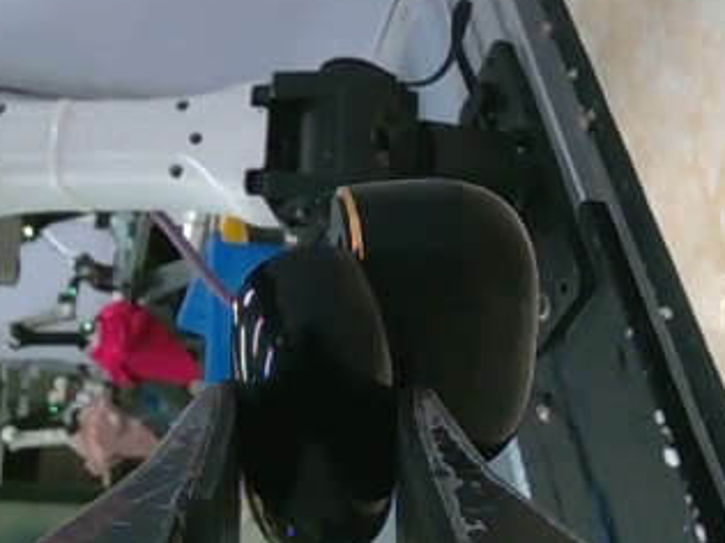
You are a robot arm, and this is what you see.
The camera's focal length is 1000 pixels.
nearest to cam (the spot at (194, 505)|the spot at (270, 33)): The spot at (194, 505)
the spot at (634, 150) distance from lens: 470 millimetres
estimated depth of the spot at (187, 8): 818 millimetres
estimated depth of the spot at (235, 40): 847 millimetres
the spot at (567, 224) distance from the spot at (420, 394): 390 millimetres
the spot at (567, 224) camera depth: 509 millimetres
